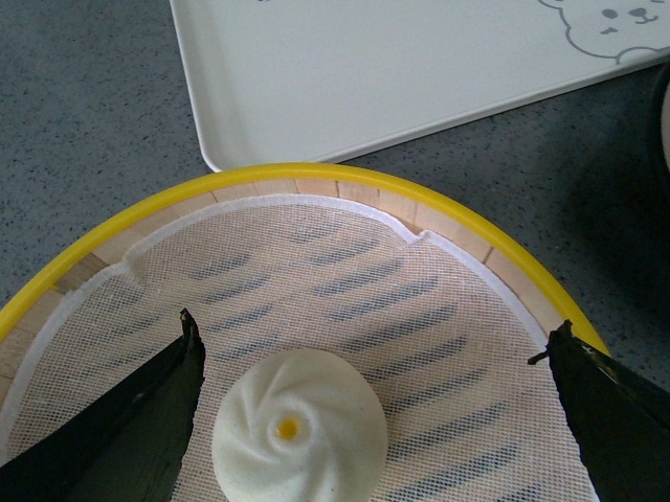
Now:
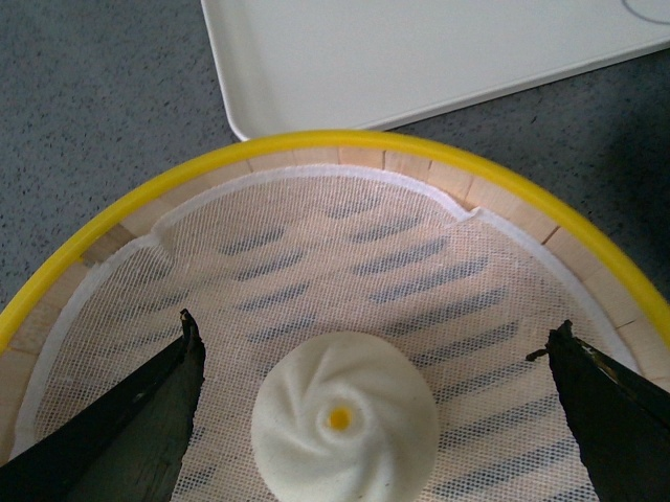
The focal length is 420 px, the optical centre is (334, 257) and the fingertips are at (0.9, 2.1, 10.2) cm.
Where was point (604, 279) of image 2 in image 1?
[534, 295]
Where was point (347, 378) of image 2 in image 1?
[297, 391]
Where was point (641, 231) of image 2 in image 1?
[586, 248]
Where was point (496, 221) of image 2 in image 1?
[442, 242]
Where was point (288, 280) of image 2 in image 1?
[253, 302]
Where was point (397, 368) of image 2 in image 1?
[346, 381]
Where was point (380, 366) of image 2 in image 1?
[330, 380]
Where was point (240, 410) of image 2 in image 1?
[205, 426]
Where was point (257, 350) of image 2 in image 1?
[222, 369]
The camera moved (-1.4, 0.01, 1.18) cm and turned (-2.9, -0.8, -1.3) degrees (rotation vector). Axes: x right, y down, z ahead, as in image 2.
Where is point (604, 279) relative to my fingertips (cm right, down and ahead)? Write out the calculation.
Match in image 1: (534, 295)
Lens distortion: small
Corrected for the turn = (534, 295) rotated by (2.9, 0.8, 1.3) degrees = (540, 278)
Shift in x = 540 - 604 = -64 px
Pixels from centre = 540 - 334 = 206 px
Depth = (focal length * move right - pixels from centre * move ahead) / shift = (420 * (-1.4) - 206 * 1.18) / (-64) = (-588 - 243.08) / (-64) = -831.08 / (-64) = 13.0 cm
Right of the camera = (x - centre x) * depth / focal length = (604 - 334) * 13.0 / 420 = 8.4 cm
Down from the camera = (y - centre y) * depth / focal length = (279 - 257) * 13.0 / 420 = 0.7 cm
From the fingertips = (right, down, depth) - fingertips = (8.4, 0.7, 13.0) - (0.9, 2.1, 10.2) = (7.5, -1.4, 2.8) cm
Between the fingers? no
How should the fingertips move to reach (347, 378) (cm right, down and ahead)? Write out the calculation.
Match in image 1: (297, 391)
Lens distortion: small
Corrected for the turn = (297, 391) rotated by (2.9, 0.8, 1.3) degrees = (301, 367)
Shift in x = 301 - 347 = -46 px
Pixels from centre = 301 - 334 = -33 px
Depth = (focal length * move right - pixels from centre * move ahead) / shift = (420 * (-1.4) - (-33) * 1.18) / (-46) = (-588 - (-38.94)) / (-46) = -549.06 / (-46) = 11.9 cm
Right of the camera = (x - centre x) * depth / focal length = (347 - 334) * 11.9 / 420 = 0.4 cm
Down from the camera = (y - centre y) * depth / focal length = (378 - 257) * 11.9 / 420 = 3.4 cm
From the fingertips = (right, down, depth) - fingertips = (0.4, 3.4, 11.9) - (0.9, 2.1, 10.2) = (-0.5, 1.3, 1.7) cm
Between the fingers? no
